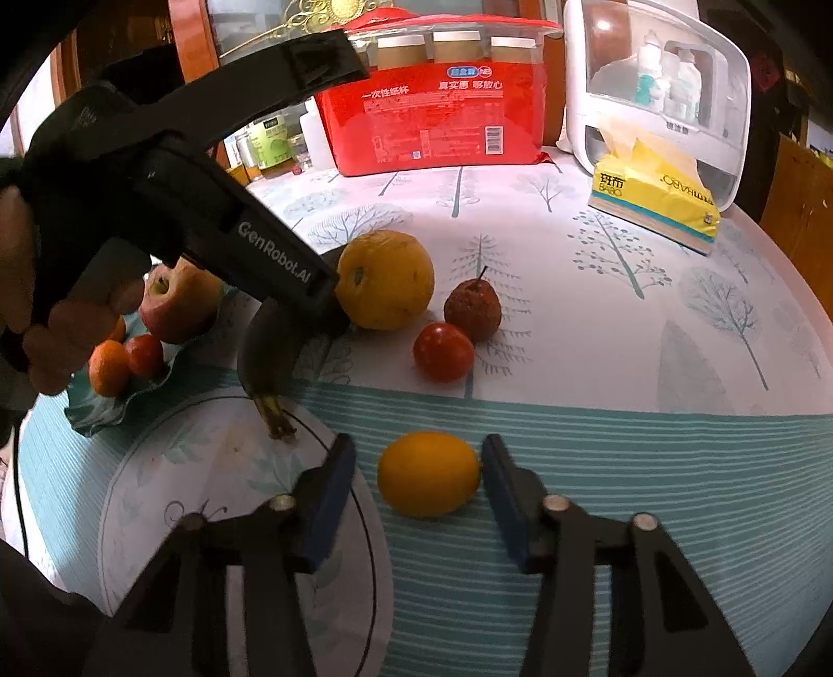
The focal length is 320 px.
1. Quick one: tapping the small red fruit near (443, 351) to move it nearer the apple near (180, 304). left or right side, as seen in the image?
right
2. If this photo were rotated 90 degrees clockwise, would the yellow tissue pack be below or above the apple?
below
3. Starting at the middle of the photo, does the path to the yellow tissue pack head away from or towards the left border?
away from
